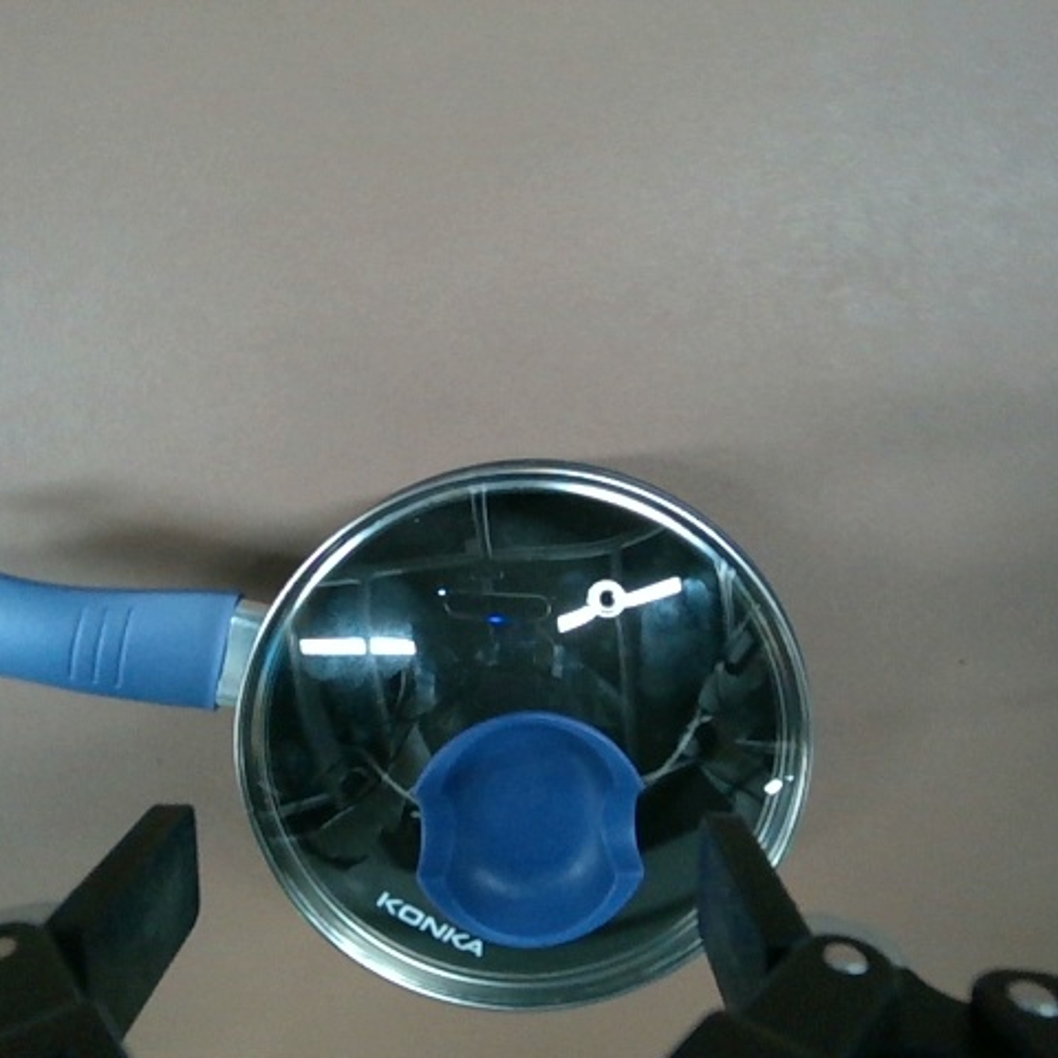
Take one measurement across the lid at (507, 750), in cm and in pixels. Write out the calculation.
Real span ≈ 17.1 cm
Edge pixels: (338, 943), (708, 522)
Span in pixels = √((708 − 338)² + (943 − 522)²) = 560 px
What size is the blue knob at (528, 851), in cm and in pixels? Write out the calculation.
Real span ≈ 5.7 cm
Edge pixels: (525, 712), (531, 946)
Span in pixels = √((531 − 525)² + (946 − 712)²) = 234 px
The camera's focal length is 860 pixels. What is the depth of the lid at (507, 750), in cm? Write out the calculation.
Distance = focal length × real span ÷ span in pixels = 860 × 17.1 ÷ 560 = 26.3 cm
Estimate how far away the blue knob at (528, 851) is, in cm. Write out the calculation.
Distance = focal length × real span ÷ span in pixels = 860 × 5.7 ÷ 234 = 20.9 cm
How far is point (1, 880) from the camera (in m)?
0.35
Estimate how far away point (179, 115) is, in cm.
30.5
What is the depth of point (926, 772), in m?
0.35
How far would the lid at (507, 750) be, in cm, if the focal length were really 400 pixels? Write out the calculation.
Distance = focal length × real span ÷ span in pixels = 400 × 17.1 ÷ 560 = 12.2 cm
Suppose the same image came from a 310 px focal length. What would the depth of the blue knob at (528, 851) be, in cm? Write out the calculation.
Distance = focal length × real span ÷ span in pixels = 310 × 5.7 ÷ 234 = 7.6 cm
